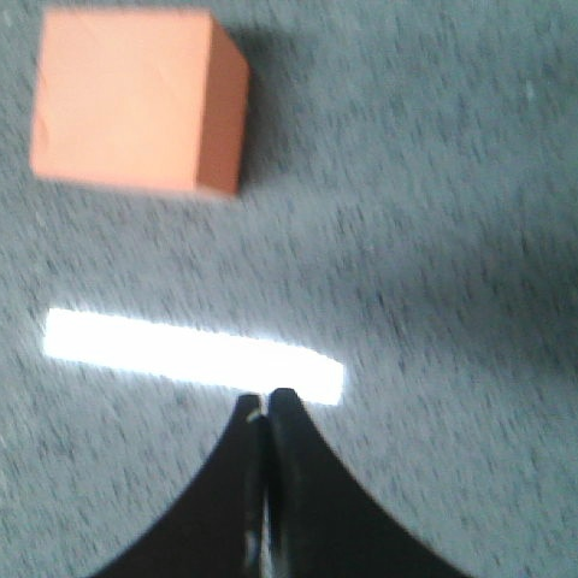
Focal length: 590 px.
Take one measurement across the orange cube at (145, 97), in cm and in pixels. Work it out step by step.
Real span ~ 8.2 cm
Endpoints: (37, 90), (246, 105)
Apparent span = sqrt((246 - 37)**2 + (105 - 90)**2) = 210 px
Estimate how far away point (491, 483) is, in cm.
24.3
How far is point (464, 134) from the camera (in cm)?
24.1
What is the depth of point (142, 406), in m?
0.27
